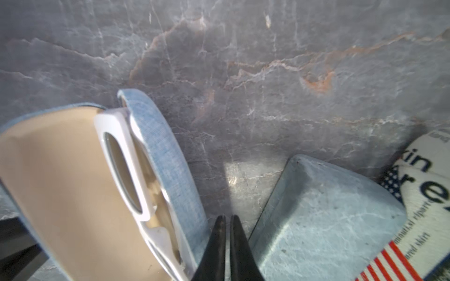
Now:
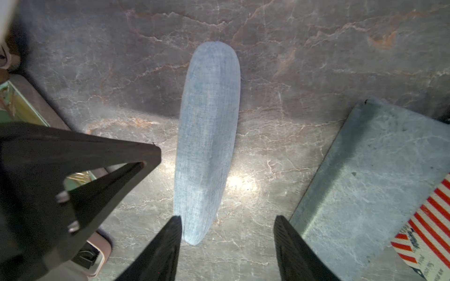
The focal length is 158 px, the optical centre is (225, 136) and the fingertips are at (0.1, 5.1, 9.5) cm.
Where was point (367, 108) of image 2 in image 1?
[298, 174]
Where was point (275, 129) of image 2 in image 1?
[203, 183]
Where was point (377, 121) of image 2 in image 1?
[305, 198]
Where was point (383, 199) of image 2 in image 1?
[317, 273]
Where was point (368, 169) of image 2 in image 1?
[298, 246]
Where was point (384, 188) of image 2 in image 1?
[317, 263]
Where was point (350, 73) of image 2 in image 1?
[283, 121]
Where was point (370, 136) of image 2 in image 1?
[298, 214]
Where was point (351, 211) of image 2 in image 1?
out of view
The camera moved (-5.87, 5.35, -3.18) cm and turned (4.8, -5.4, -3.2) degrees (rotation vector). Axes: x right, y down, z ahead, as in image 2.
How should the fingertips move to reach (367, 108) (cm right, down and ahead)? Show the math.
Match in image 1: (298, 174)
Lens distortion: small
With the camera's turn undone = (298, 174) rotated by (-4.8, 5.4, 3.2) degrees = (316, 195)
Parallax in y = 195 − 108 = 87 px
Pixels from centre = 195 − 136 = 59 px
Depth = (focal length × move down − pixels from centre × move ahead) ÷ parallax = (158 × 5.35 − 59 × (-3.18)) ÷ 87 = (845.3 − (-187.62)) ÷ 87 = 1032.92 ÷ 87 = 11.9 cm
Right of the camera = (x − centre x) × depth ÷ focal length = (367 − 225) × 11.9 ÷ 158 = 10.7 cm
Down from the camera = (y − centre y) × depth ÷ focal length = (108 − 136) × 11.9 ÷ 158 = -2.1 cm
Offset = (right, down, depth) − fingertips = (10.7, -2.1, 11.9) − (0.1, 5.1, 9.5) = (10.6, -7.2, 2.4) cm
Between the fingers? no
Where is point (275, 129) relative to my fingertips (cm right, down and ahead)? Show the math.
Match in image 1: (203, 183)
Lens distortion: small
With the camera's turn undone = (203, 183) rotated by (-4.8, 5.4, 3.2) degrees = (215, 196)
Parallax in y = 196 − 129 = 67 px
Pixels from centre = 196 − 136 = 60 px
Depth = (focal length × move down − pixels from centre × move ahead) ÷ parallax = (158 × 5.35 − 60 × (-3.18)) ÷ 67 = (845.3 − (-190.8)) ÷ 67 = 1036.1 ÷ 67 = 15.5 cm
Right of the camera = (x − centre x) × depth ÷ focal length = (275 − 225) × 15.5 ÷ 158 = 4.9 cm
Down from the camera = (y − centre y) × depth ÷ focal length = (129 − 136) × 15.5 ÷ 158 = -0.7 cm
Offset = (right, down, depth) − fingertips = (4.9, -0.7, 15.5) − (0.1, 5.1, 9.5) = (4.8, -5.8, 6.0) cm
Between the fingers? no
